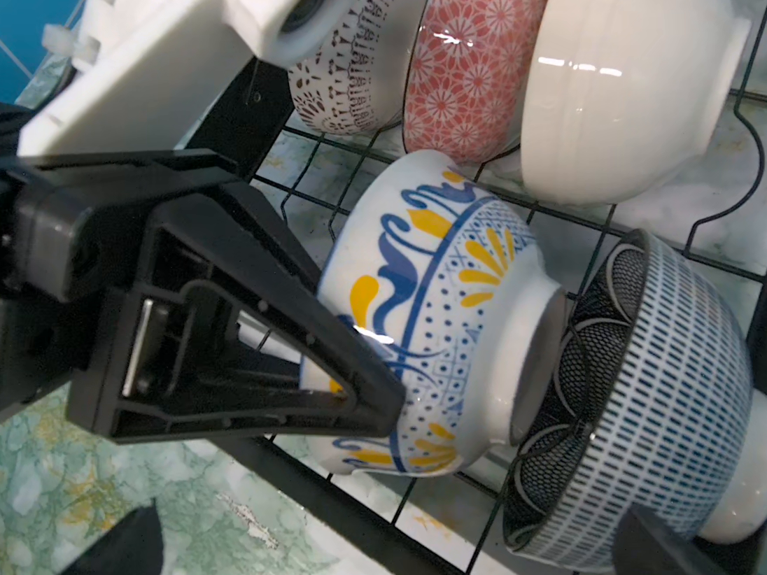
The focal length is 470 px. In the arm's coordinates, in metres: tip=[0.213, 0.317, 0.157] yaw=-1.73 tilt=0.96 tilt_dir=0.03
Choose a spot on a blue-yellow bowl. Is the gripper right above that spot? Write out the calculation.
Blue-yellow bowl: pixel (448, 306)
Where the gripper would land: (455, 527)
Error right in the image ≈ 0.015 m
Error up in the image ≈ 0.055 m
Image right, in the arm's axes = (cos(yaw), sin(yaw)) = (cos(-1.73), sin(-1.73)) = (-0.159, -0.987)
Image up, in the arm's axes = (-sin(yaw), cos(yaw)) = (0.987, -0.159)
Move = error right * image right + error up * image up = 0.015 * (-0.159, -0.987) + 0.055 * (0.987, -0.159) = (0.052, -0.024) m
Goal = tip + move = (0.213, 0.317) + (0.052, -0.024) = (0.265, 0.293) m
Distance to move = sqrt(0.052^2 + (-0.024)^2) = 0.057 m
Lined up (within 0.02 m)? 0.057 >= 0.02, so no
